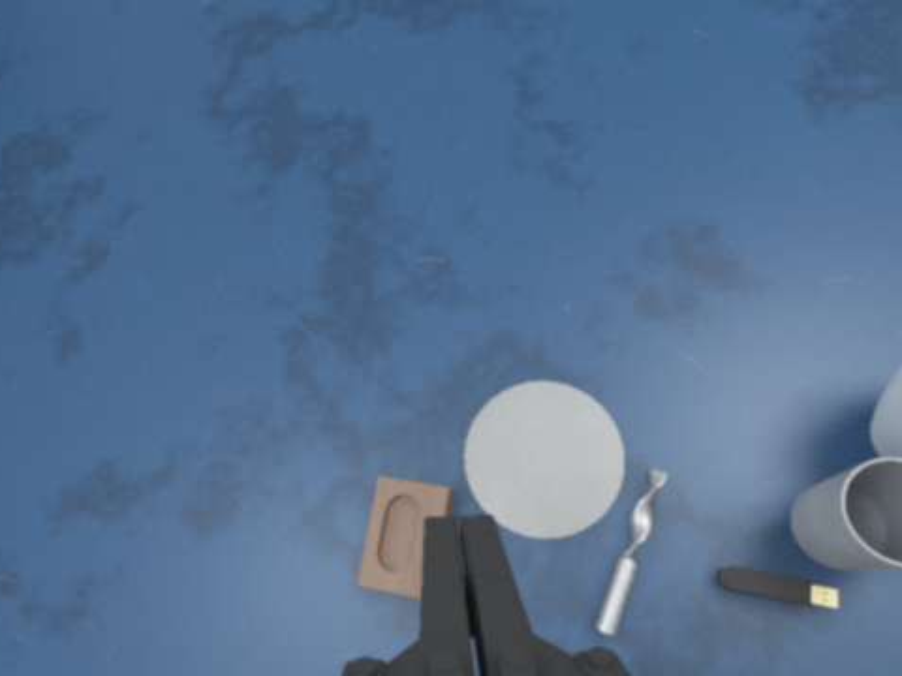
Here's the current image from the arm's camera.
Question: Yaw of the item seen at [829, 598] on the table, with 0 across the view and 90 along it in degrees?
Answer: 11

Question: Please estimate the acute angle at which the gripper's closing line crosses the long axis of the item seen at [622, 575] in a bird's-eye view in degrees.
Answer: 63

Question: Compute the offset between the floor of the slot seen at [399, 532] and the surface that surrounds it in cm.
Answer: 0.7

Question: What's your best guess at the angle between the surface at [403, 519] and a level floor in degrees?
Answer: 0

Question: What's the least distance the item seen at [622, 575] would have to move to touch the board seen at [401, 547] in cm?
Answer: 8.5

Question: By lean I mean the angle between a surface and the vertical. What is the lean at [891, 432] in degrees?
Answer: 10

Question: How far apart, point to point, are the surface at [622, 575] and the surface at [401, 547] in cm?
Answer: 12.1

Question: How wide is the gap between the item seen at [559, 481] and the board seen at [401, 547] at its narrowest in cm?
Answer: 1.0

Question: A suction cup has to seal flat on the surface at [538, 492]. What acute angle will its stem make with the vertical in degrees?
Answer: 0

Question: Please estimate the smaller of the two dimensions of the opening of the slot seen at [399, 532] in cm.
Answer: 2.1

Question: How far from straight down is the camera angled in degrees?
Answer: 23

